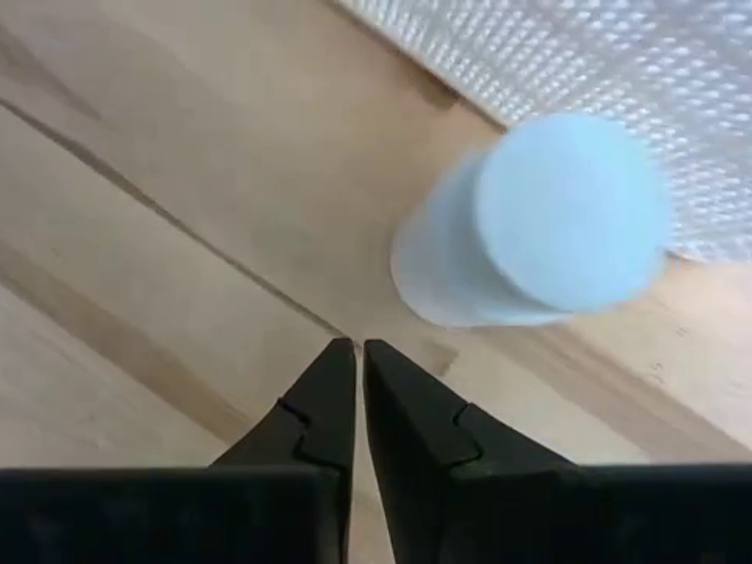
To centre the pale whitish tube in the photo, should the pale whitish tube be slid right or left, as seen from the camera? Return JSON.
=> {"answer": "left"}
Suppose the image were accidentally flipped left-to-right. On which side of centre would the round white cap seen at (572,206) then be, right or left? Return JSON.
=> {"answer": "left"}
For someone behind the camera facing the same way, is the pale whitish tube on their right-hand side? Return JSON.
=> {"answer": "yes"}
